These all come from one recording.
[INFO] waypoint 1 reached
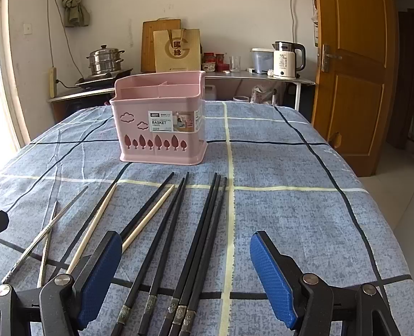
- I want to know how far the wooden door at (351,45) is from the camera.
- The camera is 1.067 metres from the wooden door at (351,45).
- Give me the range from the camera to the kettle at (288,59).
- Close to 1.152 metres.
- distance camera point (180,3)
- 1.371 metres from the camera.
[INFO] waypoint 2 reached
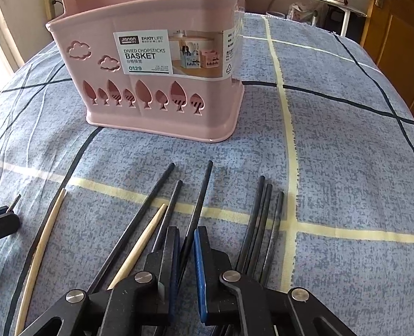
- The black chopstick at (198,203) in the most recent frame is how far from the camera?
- It's roughly 0.140 metres from the lens.
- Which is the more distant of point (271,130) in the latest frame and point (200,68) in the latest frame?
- Point (271,130) in the latest frame, by depth.
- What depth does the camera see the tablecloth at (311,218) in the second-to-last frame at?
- Its depth is about 0.243 metres.
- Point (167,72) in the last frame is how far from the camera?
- 0.135 metres from the camera.
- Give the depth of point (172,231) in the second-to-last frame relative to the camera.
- Depth: 0.230 metres.
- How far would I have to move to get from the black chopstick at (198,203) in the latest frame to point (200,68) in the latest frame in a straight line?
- About 0.085 metres.
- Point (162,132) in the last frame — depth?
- Approximately 0.179 metres.
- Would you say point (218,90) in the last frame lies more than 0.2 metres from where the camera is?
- No.
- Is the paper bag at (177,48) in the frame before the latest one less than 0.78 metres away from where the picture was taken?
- No.
